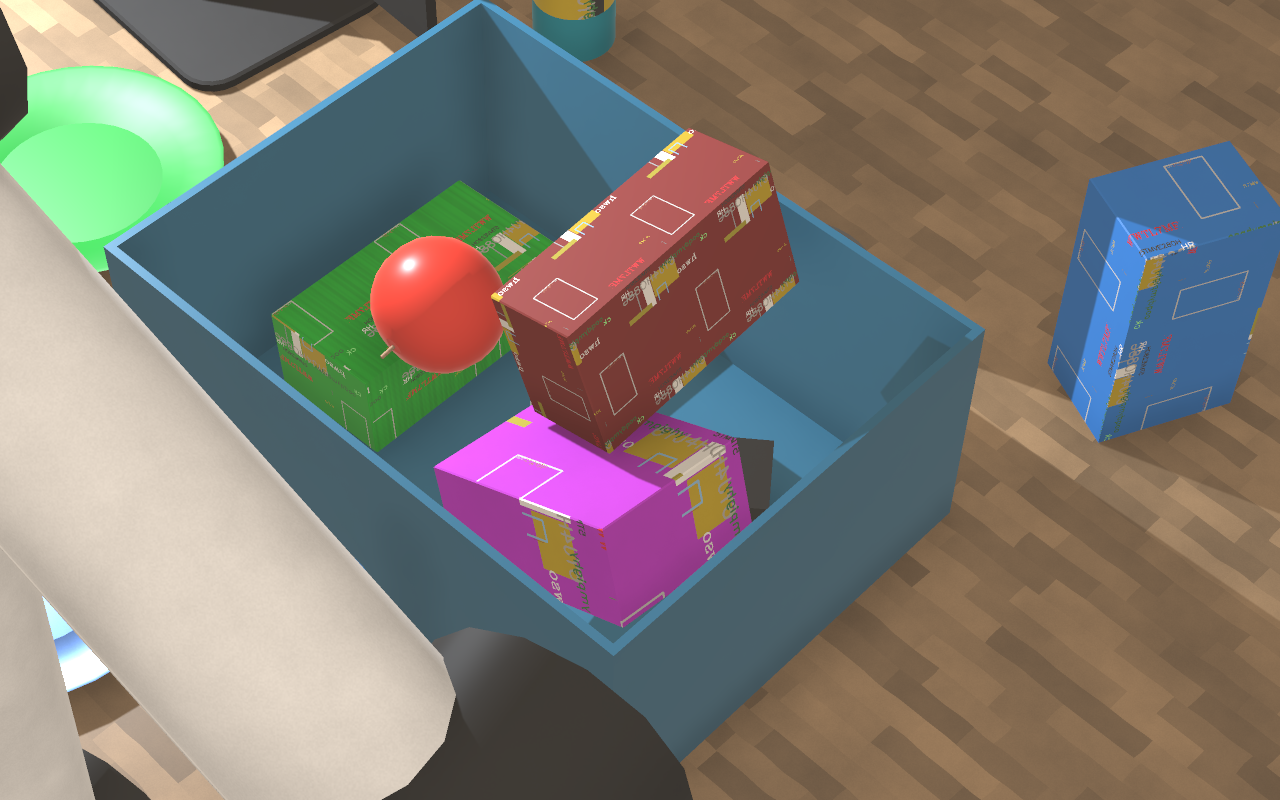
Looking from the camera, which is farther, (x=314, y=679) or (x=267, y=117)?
(x=267, y=117)

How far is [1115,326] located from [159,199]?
0.640 metres

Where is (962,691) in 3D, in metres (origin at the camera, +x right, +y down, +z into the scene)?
(0.186, 0.168, 1.389)

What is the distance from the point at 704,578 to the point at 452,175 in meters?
0.458

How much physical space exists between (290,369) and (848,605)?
37.8 cm

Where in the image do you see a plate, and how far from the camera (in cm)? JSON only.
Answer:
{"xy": [108, 150], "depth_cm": 165.1}

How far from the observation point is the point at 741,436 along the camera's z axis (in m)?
1.502

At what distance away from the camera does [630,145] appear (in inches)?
58.18

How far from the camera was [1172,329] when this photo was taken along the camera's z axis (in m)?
1.441

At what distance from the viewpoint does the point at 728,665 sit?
1.328 metres

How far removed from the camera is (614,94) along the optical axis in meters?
1.458

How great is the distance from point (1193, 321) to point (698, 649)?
38.6 centimetres

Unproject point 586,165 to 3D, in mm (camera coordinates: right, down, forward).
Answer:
(-34, -149, 1527)

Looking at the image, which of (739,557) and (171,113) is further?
(171,113)

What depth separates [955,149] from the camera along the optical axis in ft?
5.483

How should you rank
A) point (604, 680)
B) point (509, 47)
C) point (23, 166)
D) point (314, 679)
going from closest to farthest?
point (314, 679), point (604, 680), point (509, 47), point (23, 166)

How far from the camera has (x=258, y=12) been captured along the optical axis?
173.4 cm

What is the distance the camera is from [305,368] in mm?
1486
